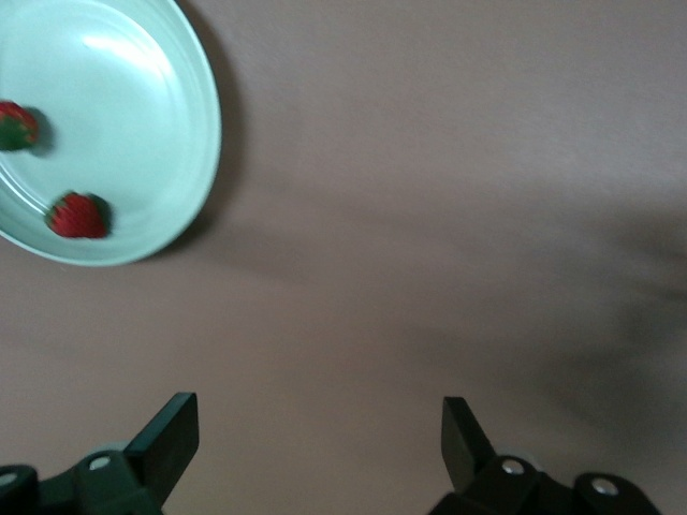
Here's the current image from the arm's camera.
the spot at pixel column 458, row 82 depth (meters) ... 0.263
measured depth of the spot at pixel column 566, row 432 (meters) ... 0.339
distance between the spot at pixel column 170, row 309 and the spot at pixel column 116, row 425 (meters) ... 0.128
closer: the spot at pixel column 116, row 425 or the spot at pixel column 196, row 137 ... spot at pixel column 196, row 137
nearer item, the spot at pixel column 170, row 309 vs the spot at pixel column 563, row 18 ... spot at pixel column 563, row 18
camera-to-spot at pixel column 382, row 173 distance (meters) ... 0.283
